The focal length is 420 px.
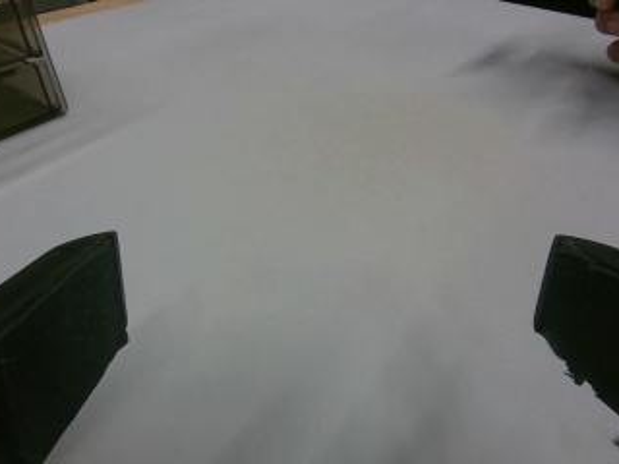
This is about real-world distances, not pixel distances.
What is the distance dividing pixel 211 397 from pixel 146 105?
205 mm

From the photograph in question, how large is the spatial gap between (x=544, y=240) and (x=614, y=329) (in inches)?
5.97

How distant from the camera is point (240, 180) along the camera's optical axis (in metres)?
0.221

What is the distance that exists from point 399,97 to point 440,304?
184 millimetres

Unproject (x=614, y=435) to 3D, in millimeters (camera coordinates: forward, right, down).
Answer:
(143, 101, 68)

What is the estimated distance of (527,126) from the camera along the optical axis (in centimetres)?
29.2

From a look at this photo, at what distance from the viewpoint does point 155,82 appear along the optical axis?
0.970ft

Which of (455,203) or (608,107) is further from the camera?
(608,107)

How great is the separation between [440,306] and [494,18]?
0.418 metres

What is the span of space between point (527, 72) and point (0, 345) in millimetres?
408

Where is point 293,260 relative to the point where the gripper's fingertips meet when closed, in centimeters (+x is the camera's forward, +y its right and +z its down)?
(7.1, -1.2, 0.5)

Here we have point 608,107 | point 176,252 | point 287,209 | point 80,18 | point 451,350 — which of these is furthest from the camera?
point 80,18

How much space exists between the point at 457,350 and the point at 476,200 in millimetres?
98

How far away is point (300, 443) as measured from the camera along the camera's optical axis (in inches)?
5.15

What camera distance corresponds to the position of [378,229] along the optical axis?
0.204 m

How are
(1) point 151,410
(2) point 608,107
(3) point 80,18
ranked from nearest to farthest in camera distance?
(1) point 151,410, (2) point 608,107, (3) point 80,18

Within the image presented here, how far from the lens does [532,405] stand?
5.82 inches

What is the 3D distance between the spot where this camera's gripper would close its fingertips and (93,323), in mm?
59

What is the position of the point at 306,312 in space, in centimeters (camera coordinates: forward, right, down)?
(16.6, -0.1, 3.2)

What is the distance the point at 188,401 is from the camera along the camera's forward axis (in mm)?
136

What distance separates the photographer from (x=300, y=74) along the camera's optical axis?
32.4 centimetres

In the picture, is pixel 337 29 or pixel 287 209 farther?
pixel 337 29

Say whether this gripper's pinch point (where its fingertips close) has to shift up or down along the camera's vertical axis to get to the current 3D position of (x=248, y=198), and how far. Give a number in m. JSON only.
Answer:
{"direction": "up", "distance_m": 0.025}

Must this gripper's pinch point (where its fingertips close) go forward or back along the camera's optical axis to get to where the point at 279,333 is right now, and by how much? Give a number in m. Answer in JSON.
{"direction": "forward", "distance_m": 0.044}

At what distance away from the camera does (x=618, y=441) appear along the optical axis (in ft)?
0.465

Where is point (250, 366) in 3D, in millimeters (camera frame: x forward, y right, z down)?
(147, -21, 47)

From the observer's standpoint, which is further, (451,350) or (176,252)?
(176,252)
